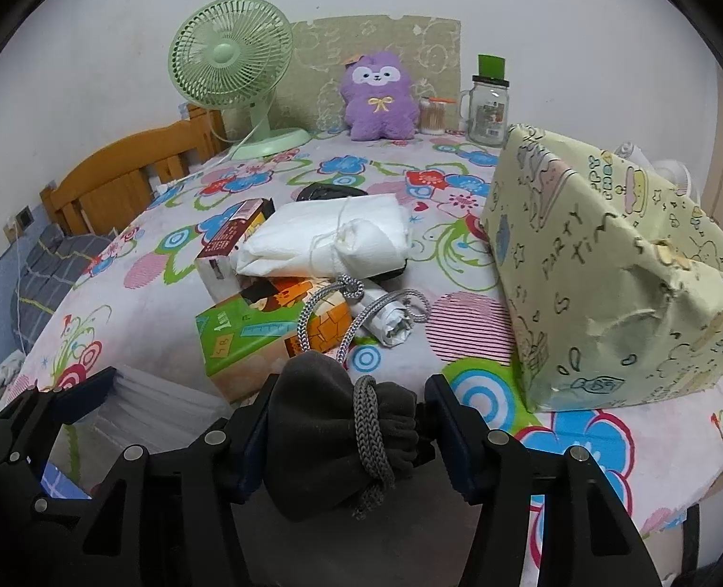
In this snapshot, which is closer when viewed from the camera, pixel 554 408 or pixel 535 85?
pixel 554 408

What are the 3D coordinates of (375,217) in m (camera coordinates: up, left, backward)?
(0.035, -0.006, -0.133)

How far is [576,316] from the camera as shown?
0.082 meters

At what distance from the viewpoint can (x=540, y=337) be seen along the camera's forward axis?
4.36 inches

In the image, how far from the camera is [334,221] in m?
0.137

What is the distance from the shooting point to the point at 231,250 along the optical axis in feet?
0.479

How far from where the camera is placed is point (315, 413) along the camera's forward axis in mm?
87

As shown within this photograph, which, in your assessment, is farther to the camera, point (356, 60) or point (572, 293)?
point (356, 60)

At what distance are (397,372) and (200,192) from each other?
38.7 centimetres

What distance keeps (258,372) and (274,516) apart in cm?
6.4

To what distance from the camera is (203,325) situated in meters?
0.131

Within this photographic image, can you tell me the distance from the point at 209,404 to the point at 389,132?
1.664ft

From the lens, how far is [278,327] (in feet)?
0.394

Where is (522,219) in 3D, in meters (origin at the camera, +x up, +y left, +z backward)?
(0.041, -0.087, -0.137)

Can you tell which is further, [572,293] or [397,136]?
[397,136]

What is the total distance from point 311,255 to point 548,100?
740 mm

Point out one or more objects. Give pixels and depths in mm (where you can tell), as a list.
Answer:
- glass mug jar (488, 105)
- purple plush (379, 95): 440 mm
- small white roll (387, 318): 135 mm
- green fan (230, 72): 325 mm
- green tissue pack (245, 337): 119 mm
- dark grey drawstring pouch (330, 436): 80 mm

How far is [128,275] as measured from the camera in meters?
0.226
